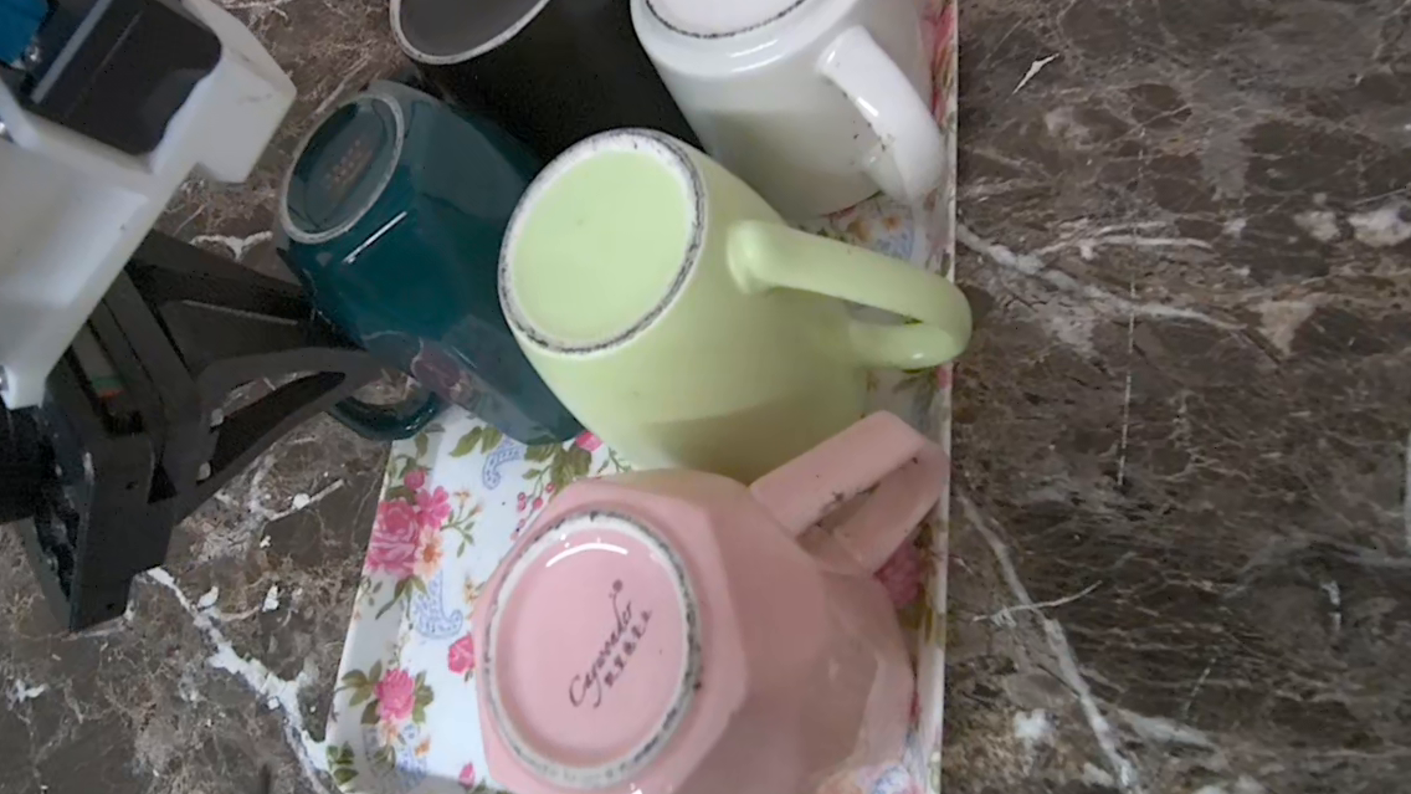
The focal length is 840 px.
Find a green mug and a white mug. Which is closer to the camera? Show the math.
Green mug: pixel (691, 333), depth ≈ 19.5 cm
White mug: pixel (774, 13), depth ≈ 23.0 cm
Compare the depths: 19.5 < 23.0
Closer to the camera: green mug
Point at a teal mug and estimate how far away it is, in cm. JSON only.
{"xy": [410, 178], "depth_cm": 23.2}
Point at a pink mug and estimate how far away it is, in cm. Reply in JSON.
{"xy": [691, 649], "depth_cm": 14.8}
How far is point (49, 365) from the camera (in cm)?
18.8
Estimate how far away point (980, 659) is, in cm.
23.4
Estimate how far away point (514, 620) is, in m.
0.165
